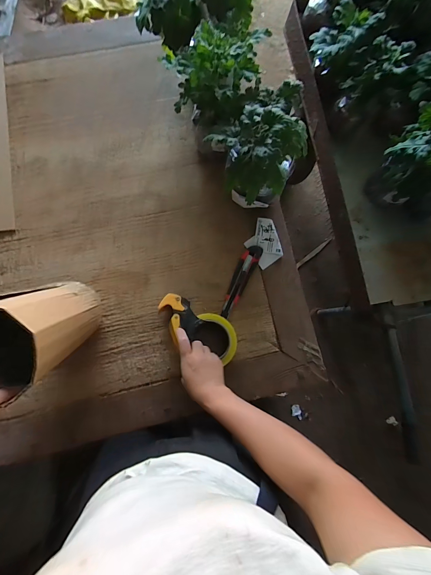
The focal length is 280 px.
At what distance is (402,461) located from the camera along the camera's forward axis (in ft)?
4.183

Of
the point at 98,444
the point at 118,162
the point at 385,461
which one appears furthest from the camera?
the point at 385,461

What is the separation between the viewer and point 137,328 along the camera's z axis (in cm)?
63.4

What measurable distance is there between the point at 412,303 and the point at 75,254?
1012 mm

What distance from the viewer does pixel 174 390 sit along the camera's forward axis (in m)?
0.612

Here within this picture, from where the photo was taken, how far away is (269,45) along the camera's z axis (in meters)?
1.372

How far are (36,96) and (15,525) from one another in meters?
1.247

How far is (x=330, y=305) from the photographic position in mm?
1273

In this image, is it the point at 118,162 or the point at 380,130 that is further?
the point at 380,130

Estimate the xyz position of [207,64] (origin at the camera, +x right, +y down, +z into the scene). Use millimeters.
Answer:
(-12, -346, 441)

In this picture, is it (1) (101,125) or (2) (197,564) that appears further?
(1) (101,125)

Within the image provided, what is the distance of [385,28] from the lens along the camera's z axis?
2.333 feet

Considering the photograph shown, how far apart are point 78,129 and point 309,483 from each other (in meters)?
0.820

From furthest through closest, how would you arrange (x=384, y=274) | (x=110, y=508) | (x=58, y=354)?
(x=384, y=274) → (x=58, y=354) → (x=110, y=508)

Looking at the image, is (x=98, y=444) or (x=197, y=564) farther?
(x=98, y=444)

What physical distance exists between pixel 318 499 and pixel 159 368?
0.393 meters

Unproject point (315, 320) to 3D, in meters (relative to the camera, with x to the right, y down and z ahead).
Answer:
(0.477, 0.158, 1.354)

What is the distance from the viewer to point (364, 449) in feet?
4.732

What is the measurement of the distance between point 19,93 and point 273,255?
0.717 meters

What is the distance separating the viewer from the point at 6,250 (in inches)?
25.25

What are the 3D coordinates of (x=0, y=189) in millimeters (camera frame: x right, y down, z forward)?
(-490, -222, 648)

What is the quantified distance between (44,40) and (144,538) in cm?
99.0

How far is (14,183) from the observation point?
25.79 inches
